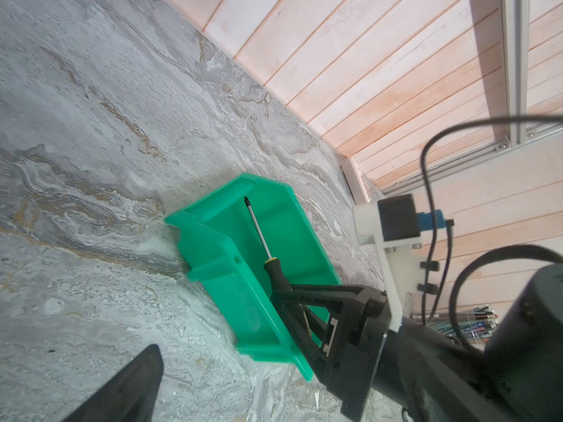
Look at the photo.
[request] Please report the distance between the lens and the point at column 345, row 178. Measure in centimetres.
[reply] 59.3 cm
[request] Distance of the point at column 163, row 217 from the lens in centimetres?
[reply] 23.5 cm
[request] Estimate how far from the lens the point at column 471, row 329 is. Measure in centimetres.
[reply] 56.5 cm
